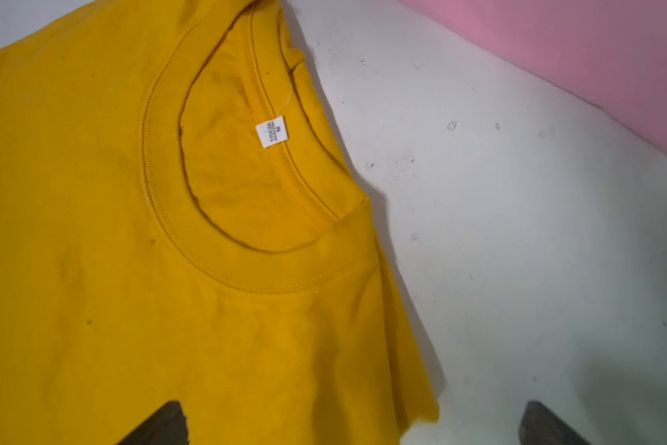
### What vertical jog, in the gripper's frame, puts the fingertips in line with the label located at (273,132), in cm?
Move the gripper 5.2 cm up.

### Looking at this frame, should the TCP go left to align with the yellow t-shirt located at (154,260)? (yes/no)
Yes.

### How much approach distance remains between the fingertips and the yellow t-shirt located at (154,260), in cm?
Estimated 8.3 cm.

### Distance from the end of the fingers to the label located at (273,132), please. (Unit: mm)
137 mm away.

